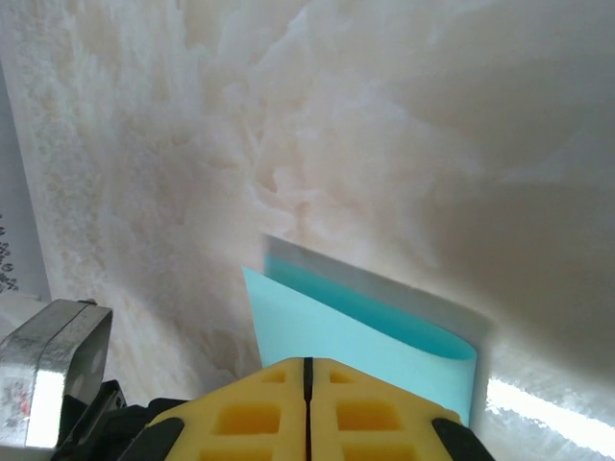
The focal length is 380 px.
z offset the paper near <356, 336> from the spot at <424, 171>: 3.0 cm
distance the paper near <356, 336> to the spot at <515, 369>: 5.2 cm
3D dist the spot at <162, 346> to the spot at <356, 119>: 23.4 cm
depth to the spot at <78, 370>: 14.0 cm
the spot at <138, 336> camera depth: 31.4 cm
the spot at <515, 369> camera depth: 9.6 cm
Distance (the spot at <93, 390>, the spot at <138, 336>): 15.7 cm
